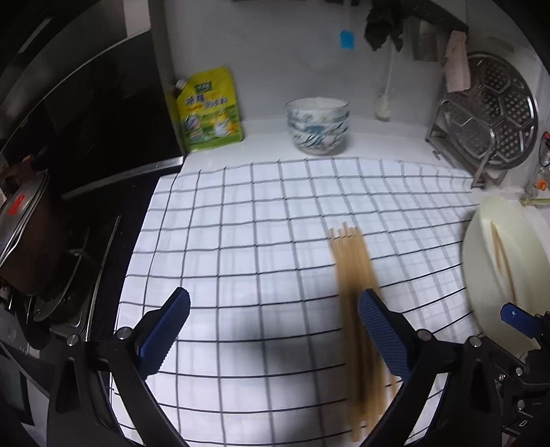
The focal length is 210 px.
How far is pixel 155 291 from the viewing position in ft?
0.734

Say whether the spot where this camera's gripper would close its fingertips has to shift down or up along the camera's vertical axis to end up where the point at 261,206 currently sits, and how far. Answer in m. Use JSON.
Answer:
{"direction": "up", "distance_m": 0.070}

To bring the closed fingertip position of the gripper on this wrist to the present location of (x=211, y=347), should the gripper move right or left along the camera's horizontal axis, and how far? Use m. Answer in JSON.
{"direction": "left", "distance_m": 0.065}

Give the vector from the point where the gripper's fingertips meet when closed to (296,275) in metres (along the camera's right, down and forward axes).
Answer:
(0.026, 0.018, 0.111)

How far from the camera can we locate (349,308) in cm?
21.1

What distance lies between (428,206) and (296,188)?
24.7 centimetres

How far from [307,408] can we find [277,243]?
0.652ft

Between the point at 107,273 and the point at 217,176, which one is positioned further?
the point at 217,176

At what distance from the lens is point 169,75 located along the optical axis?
0.968 feet

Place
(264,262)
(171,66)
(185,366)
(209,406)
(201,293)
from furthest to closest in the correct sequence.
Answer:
(171,66) → (264,262) → (201,293) → (185,366) → (209,406)

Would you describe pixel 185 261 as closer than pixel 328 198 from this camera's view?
Yes

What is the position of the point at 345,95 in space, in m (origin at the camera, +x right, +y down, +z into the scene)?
(0.166, -0.317, 0.399)

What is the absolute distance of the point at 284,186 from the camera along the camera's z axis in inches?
12.99

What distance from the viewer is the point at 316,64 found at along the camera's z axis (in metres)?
0.341

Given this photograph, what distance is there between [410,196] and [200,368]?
407 mm

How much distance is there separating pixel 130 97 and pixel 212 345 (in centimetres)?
43.2

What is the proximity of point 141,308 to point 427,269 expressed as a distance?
37.6cm

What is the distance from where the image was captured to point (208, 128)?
400mm

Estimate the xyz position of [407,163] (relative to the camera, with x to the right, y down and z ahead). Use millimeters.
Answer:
(262, -133, 341)

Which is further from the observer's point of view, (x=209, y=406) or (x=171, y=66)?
(x=171, y=66)

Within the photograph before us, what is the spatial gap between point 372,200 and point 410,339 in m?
0.289

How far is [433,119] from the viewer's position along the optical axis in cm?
41.3

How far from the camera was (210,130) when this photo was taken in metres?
0.403

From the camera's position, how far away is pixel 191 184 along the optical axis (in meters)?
0.336

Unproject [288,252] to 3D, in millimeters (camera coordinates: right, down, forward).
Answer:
(18, 27, 260)

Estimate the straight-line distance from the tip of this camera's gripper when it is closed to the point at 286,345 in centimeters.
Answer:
10.3

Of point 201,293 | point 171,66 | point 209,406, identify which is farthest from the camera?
point 171,66
